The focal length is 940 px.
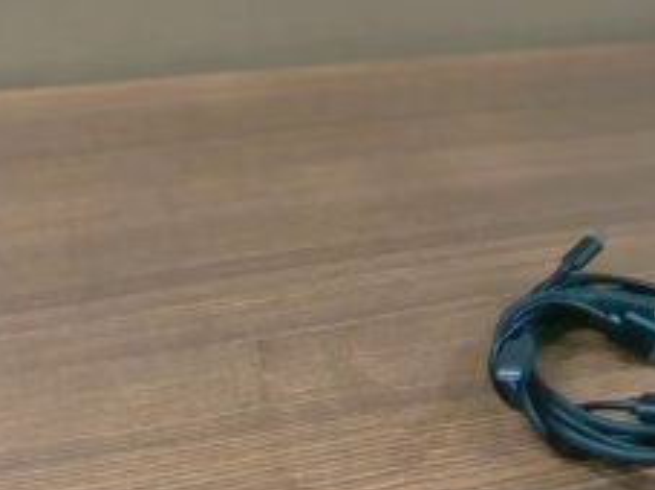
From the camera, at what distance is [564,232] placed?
46.8 cm

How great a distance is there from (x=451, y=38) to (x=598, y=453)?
0.40 m

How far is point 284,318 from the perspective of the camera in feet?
1.33

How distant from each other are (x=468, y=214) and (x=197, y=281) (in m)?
0.14

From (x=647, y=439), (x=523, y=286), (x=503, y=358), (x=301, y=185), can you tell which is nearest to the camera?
(x=647, y=439)

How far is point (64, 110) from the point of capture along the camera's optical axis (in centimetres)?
56.7

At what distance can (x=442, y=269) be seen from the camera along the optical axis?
0.44m

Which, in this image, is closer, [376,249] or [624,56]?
[376,249]

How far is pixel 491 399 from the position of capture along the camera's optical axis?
1.205ft

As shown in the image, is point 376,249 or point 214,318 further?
point 376,249

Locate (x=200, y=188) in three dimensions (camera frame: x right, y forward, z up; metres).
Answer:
(-0.067, 0.494, 0.030)

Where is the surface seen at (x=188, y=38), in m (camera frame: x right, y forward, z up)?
(-0.093, 0.619, 0.139)

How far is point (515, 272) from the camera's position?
0.44 m

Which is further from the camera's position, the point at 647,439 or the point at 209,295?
the point at 209,295

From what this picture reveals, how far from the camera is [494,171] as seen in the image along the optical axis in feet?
1.70

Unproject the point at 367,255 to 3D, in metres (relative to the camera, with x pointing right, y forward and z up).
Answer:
(0.019, 0.446, -0.004)

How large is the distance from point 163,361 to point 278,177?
156mm

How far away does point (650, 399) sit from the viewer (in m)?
0.35

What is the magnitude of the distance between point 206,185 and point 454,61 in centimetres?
23.4

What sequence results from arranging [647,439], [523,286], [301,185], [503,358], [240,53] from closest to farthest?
[647,439] → [503,358] → [523,286] → [301,185] → [240,53]

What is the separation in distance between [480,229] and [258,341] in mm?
138

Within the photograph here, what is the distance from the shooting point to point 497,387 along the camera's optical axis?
0.36m

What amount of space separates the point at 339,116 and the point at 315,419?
256mm
